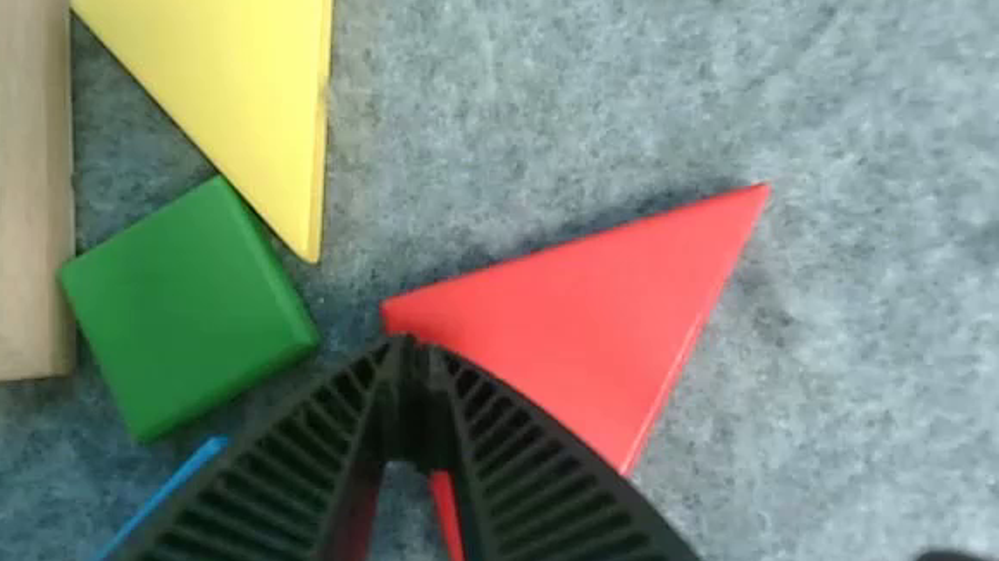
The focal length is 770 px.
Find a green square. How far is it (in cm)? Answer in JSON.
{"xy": [188, 303], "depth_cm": 13.5}
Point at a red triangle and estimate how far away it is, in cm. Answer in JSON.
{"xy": [603, 307], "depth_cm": 12.7}
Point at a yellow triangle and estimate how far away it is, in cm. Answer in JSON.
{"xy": [233, 14], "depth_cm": 14.2}
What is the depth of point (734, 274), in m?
0.136
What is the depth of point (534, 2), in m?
0.147
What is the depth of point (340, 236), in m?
0.144
